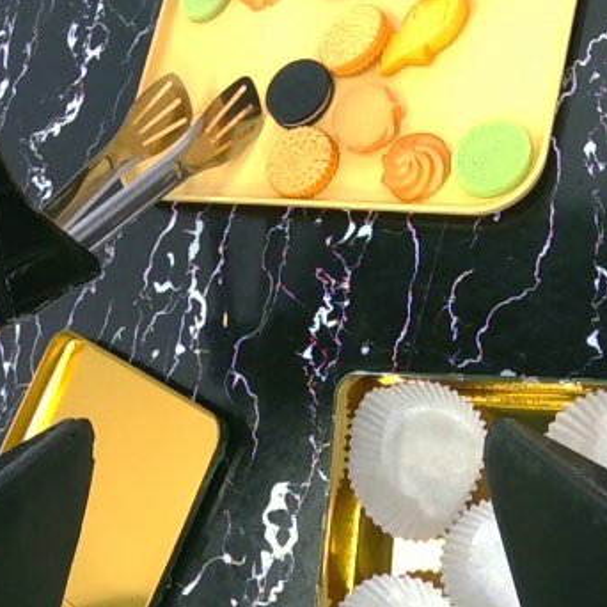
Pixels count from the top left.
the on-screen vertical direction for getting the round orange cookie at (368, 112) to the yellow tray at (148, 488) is down
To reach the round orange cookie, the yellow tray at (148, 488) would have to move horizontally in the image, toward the right.
